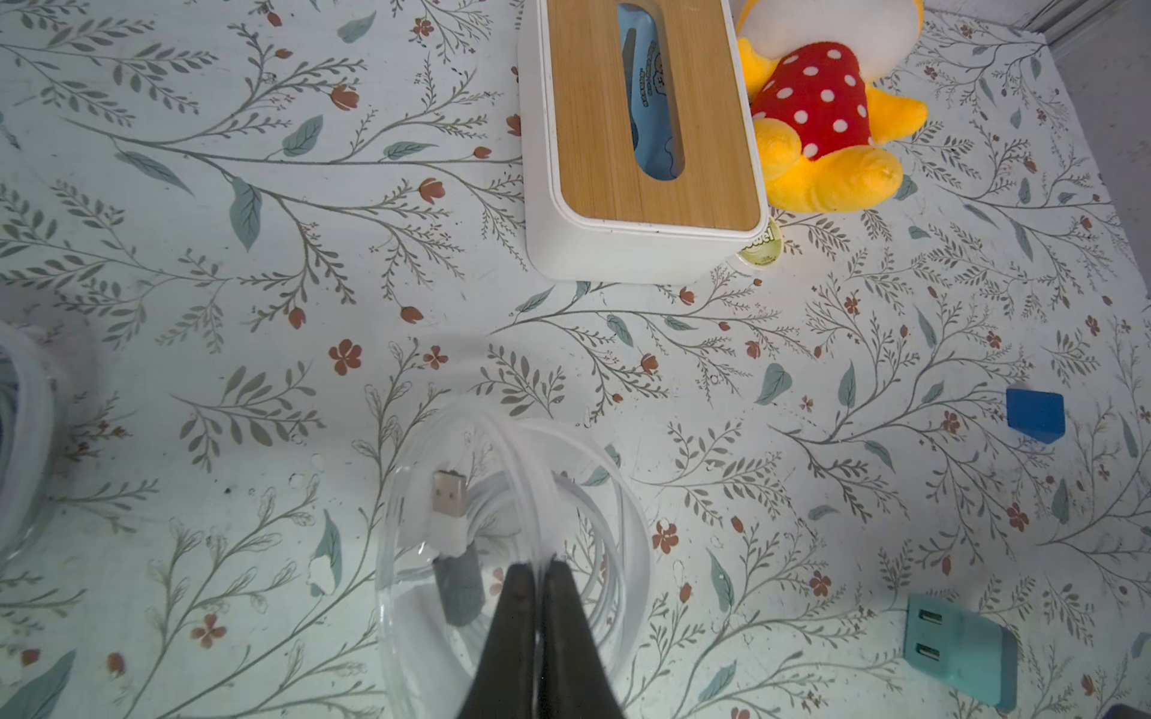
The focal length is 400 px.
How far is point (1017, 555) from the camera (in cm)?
26.4
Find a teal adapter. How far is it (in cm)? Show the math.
Pixel: (960, 654)
Opposite edges: (947, 684), (979, 614)
Span in pixels = √((979 - 947)² + (684 - 614)²) = 77 px
True span ≈ 4.1 cm
Depth = focal length · true span / span in pixels = 400 · 4.1 / 77 = 21.3 cm
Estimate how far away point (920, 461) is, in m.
0.264
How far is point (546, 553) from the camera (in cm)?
9.0
